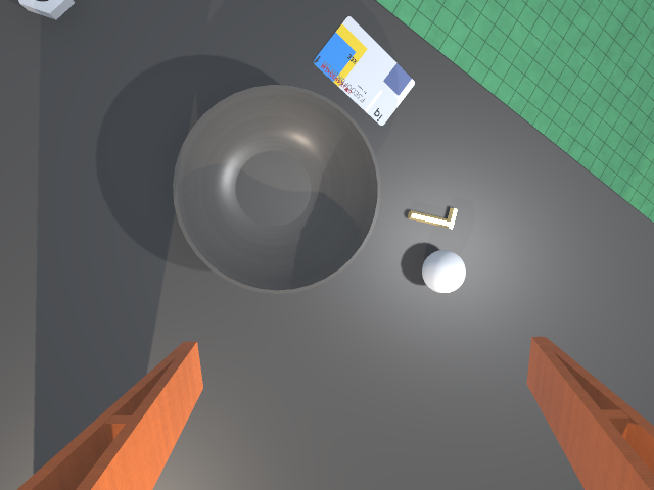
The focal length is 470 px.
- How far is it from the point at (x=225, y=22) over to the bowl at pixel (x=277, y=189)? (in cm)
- 14.2 cm
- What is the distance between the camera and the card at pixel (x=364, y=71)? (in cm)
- 43.0 cm
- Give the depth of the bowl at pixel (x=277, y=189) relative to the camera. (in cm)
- 42.6 cm
